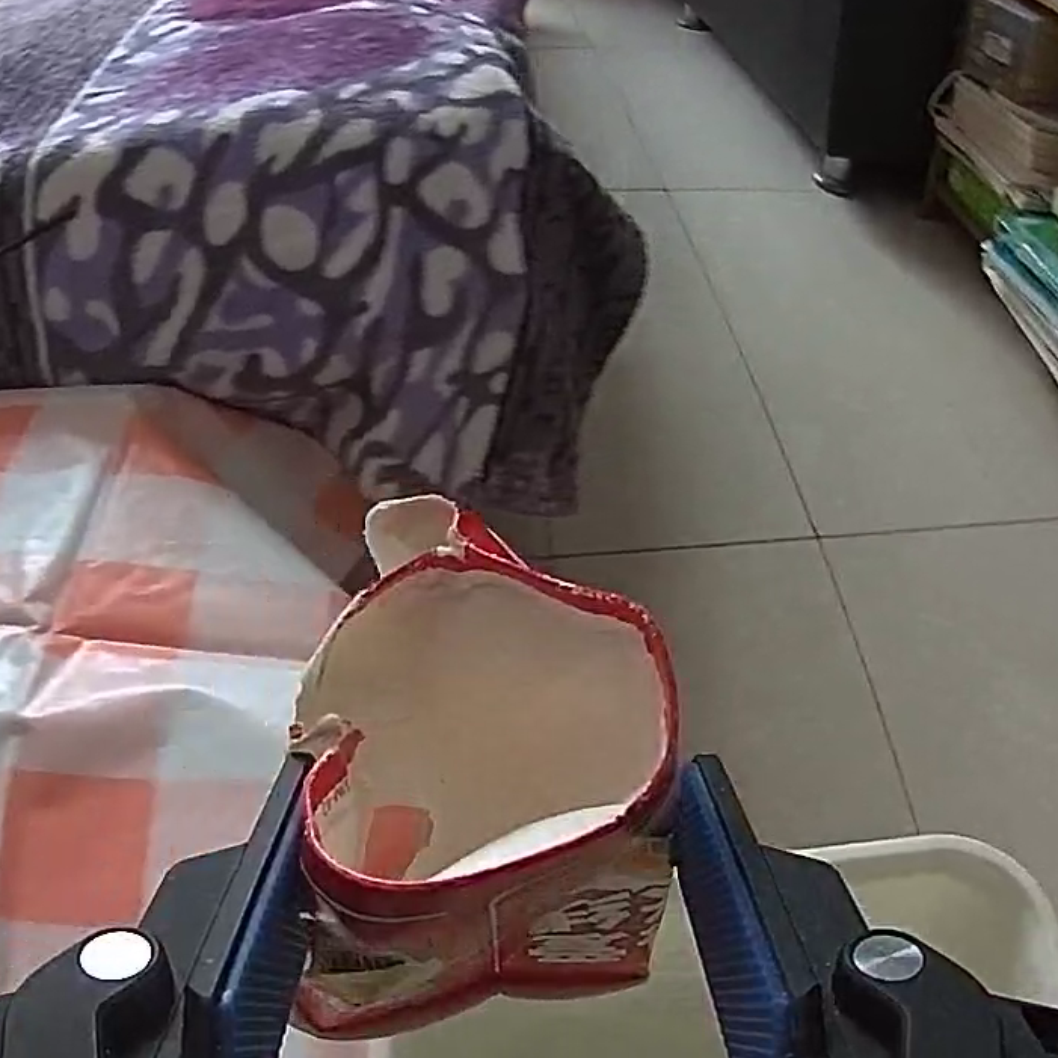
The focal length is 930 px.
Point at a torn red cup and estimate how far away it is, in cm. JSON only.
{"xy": [488, 714], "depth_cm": 11.4}
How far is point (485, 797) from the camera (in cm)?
10.8
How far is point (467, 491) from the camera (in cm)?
53.0
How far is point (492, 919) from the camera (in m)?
0.10
